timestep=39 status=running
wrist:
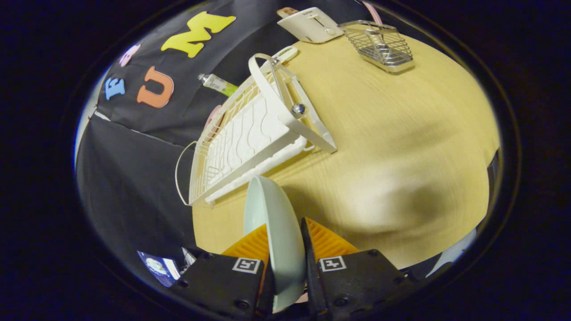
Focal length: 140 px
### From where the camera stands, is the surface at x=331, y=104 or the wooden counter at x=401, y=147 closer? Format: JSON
{"answer": "wooden counter at x=401, y=147"}

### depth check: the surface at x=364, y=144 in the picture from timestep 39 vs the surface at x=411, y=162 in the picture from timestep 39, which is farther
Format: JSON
{"answer": "surface at x=364, y=144 in the picture from timestep 39"}

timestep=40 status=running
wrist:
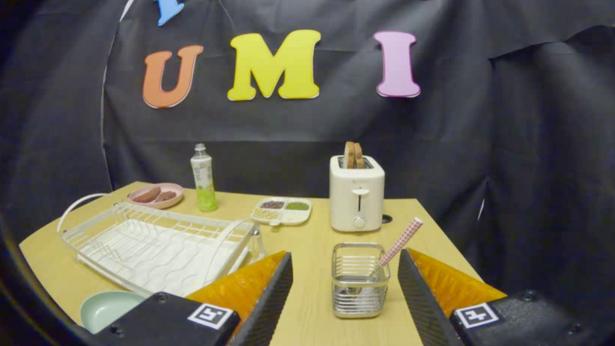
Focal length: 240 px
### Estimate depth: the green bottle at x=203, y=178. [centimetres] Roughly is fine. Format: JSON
{"answer_cm": 64}

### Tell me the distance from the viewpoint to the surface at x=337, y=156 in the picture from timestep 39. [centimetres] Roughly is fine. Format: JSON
{"answer_cm": 19}

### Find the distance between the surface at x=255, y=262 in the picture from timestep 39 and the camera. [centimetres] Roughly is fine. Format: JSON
{"answer_cm": 6}

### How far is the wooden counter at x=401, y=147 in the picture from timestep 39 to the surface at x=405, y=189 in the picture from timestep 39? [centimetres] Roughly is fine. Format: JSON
{"answer_cm": 6}

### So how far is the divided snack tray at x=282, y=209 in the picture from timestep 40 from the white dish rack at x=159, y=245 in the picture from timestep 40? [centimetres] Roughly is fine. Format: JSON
{"answer_cm": 36}

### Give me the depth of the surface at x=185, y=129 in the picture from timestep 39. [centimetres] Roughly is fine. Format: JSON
{"answer_cm": 82}

